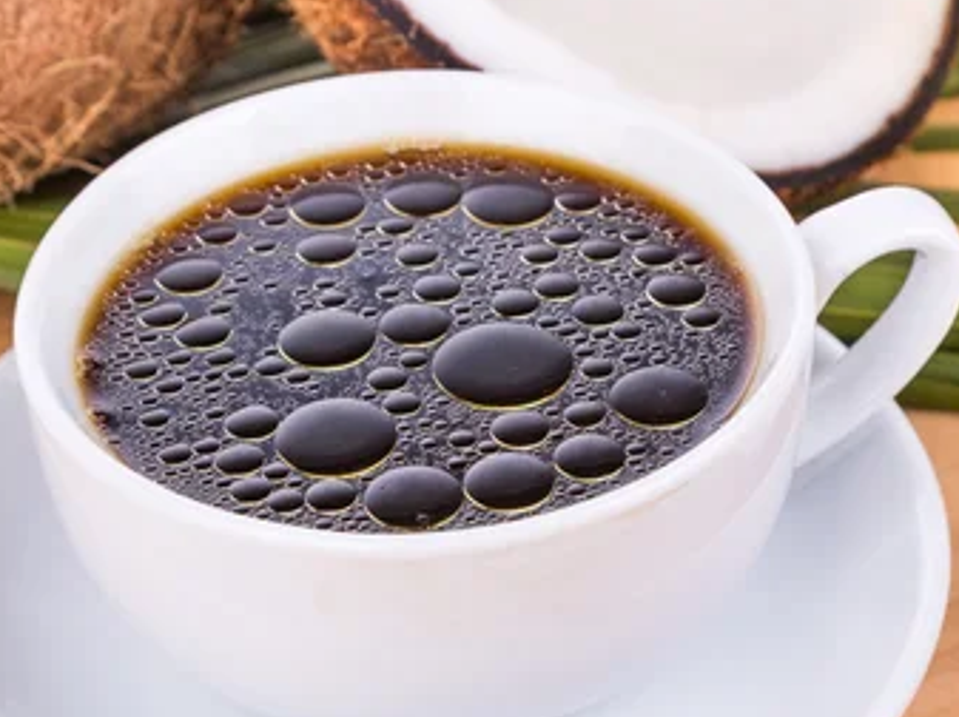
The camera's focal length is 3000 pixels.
the black coffee at pixel (416, 340) longest dimension:
0.10 meters
nearest to cam (the white coffee cup at pixel (502, 576)|the cup handle at pixel (900, 317)):
The white coffee cup
